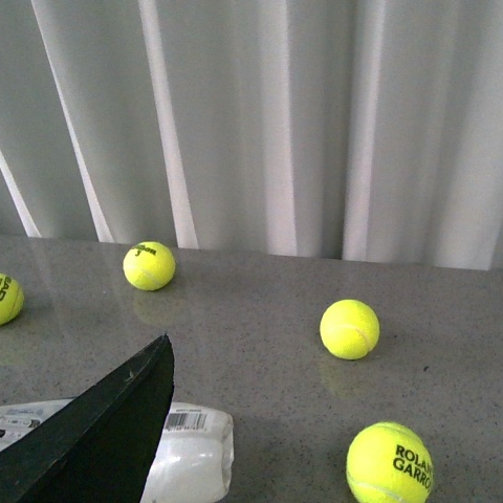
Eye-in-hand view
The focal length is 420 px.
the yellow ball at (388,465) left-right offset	51 mm right
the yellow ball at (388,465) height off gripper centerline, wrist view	214 mm down
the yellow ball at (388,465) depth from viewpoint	303 mm
